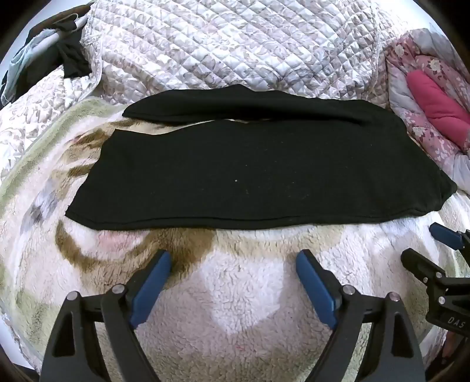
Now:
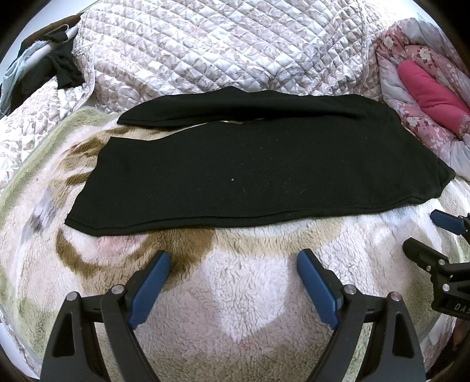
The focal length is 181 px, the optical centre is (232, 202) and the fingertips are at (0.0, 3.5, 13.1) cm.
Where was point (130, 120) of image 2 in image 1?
[135, 113]
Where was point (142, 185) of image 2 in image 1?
[148, 180]
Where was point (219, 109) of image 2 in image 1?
[226, 107]
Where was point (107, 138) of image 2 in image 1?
[112, 130]
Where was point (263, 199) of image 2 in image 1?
[268, 201]
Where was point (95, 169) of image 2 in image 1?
[97, 162]
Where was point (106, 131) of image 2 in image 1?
[111, 123]
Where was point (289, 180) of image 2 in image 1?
[292, 185]
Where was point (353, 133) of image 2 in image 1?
[360, 140]
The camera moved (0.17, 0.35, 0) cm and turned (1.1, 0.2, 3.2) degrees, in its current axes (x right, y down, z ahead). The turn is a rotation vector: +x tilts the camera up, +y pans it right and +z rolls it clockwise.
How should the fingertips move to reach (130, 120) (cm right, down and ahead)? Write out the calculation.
Match in image 1: (135, 113)
Lens distortion: too large to triangulate
Depth by eye ≈ 23.9 cm
Right of the camera ≈ -16.6 cm
Down from the camera ≈ -13.3 cm
From the fingertips = (right, down, depth) - fingertips = (-16.6, -13.3, 23.9) - (0.0, 3.5, 13.1) = (-16.6, -16.8, 10.8) cm
Between the fingers? no
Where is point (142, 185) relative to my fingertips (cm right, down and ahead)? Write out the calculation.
Match in image 1: (148, 180)
Lens distortion: small
Without the rotation = (148, 180) rotated by (-1.1, -0.2, -3.2) degrees = (146, 188)
Disparity in x = 146 - 142 = 4 px, too small to triangulate
Depth by eye ≈ 16.2 cm
Right of the camera ≈ -8.8 cm
Down from the camera ≈ -1.7 cm
From the fingertips = (right, down, depth) - fingertips = (-8.8, -1.7, 16.2) - (0.0, 3.5, 13.1) = (-8.8, -5.2, 3.1) cm
Between the fingers? no
